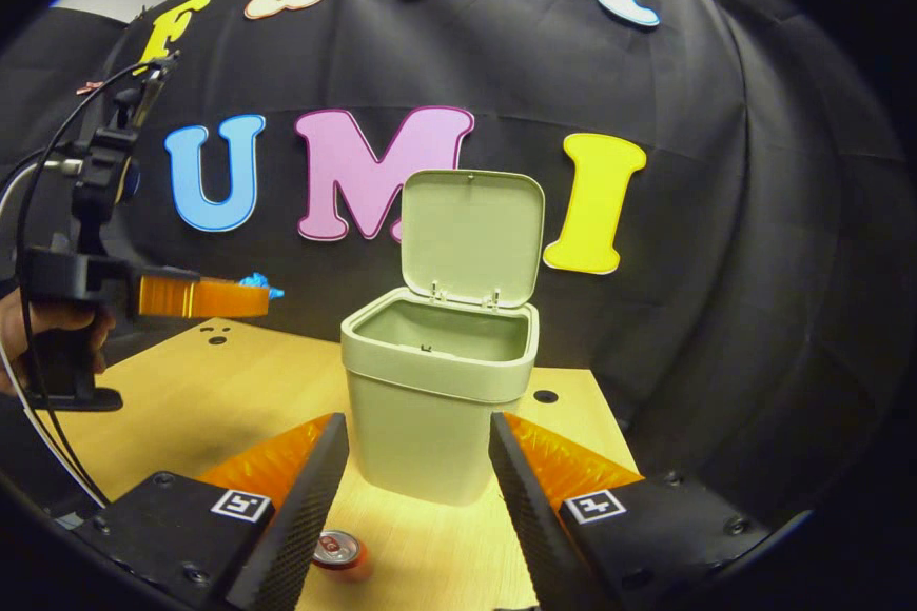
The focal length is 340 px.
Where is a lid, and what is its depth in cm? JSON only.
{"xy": [473, 211], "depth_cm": 43.4}
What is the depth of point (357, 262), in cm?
69.8
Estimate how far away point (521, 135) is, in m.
0.54
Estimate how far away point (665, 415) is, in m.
0.59
